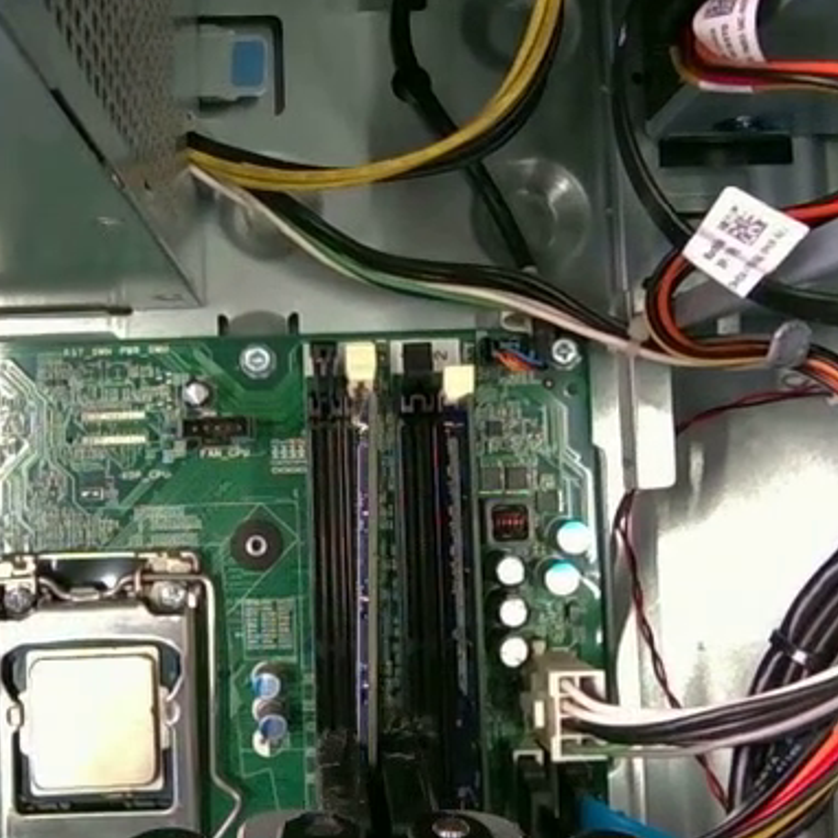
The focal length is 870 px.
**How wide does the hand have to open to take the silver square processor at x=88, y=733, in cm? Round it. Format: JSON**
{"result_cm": 3}

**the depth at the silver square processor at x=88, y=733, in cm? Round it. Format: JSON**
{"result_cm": 20}

